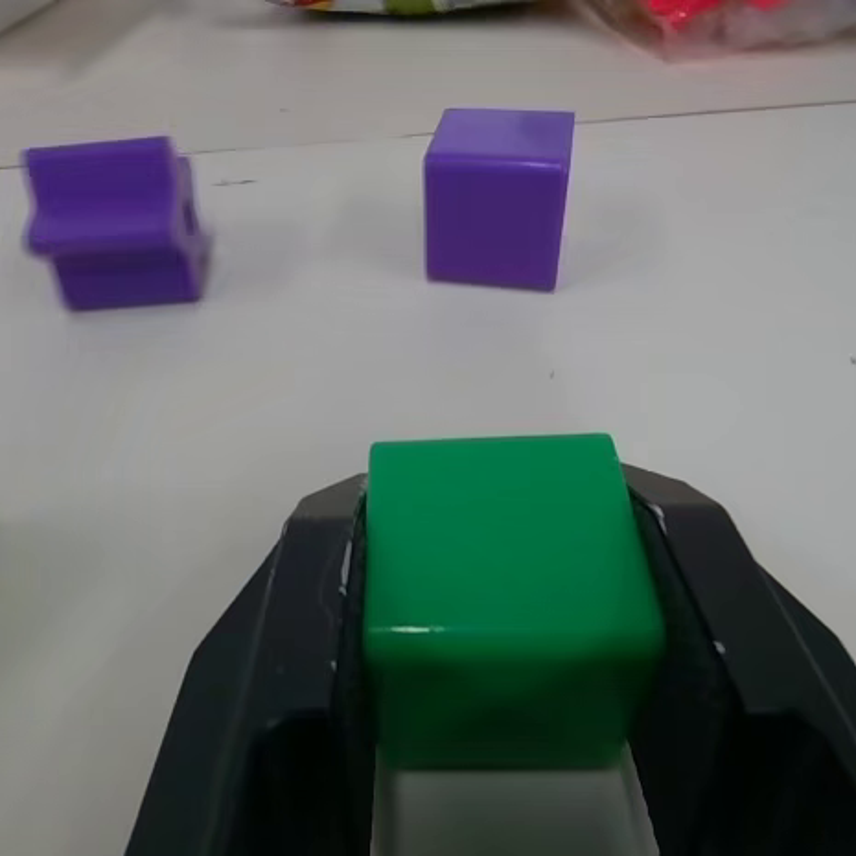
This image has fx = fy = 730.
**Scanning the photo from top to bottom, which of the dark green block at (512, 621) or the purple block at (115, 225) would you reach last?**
the dark green block

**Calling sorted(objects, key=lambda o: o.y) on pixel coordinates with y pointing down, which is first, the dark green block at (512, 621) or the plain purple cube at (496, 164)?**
the plain purple cube

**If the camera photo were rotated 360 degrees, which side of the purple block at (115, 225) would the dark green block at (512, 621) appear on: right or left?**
right

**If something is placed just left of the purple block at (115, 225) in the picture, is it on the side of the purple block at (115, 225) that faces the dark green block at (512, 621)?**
no

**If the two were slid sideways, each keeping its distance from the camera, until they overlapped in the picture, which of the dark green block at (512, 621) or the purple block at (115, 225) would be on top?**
the dark green block

